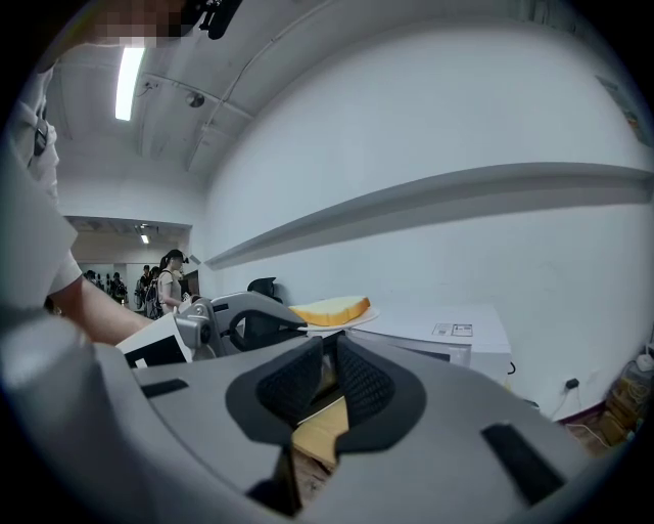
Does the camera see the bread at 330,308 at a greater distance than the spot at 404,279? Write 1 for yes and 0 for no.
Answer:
0
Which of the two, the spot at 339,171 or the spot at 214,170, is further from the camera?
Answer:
The spot at 214,170.
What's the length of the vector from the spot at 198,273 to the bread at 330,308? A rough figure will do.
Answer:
316 cm.
